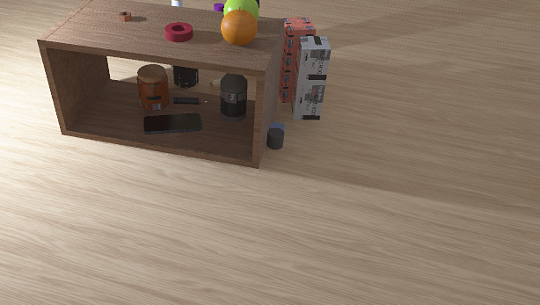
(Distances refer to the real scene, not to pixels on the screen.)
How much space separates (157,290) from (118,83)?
27.05 inches

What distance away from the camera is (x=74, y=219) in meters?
0.944

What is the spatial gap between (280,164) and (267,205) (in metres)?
0.135

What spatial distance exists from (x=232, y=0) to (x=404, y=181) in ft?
1.817

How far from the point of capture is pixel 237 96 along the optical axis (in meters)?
1.157

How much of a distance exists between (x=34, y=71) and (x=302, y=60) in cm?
80.0

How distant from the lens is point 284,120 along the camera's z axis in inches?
49.27

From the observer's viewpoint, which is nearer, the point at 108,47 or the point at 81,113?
the point at 108,47

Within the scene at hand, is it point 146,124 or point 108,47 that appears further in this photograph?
point 146,124

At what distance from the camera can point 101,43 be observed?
985mm

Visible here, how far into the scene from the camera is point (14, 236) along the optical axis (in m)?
0.900

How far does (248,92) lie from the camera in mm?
1345

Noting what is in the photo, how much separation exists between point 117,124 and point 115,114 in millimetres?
43

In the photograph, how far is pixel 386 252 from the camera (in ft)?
3.082

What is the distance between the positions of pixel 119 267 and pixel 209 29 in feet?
1.793

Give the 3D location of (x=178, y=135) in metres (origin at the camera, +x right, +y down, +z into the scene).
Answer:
(-0.223, -0.040, 1.147)

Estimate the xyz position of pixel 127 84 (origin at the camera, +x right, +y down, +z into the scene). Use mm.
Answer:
(-398, -189, 1308)

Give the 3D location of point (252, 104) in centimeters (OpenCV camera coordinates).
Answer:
(-4.6, -12.9, 127.2)

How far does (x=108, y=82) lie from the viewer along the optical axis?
1313 millimetres

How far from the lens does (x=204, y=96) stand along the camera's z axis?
1.288 metres

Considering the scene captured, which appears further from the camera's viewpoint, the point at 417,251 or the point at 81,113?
the point at 81,113
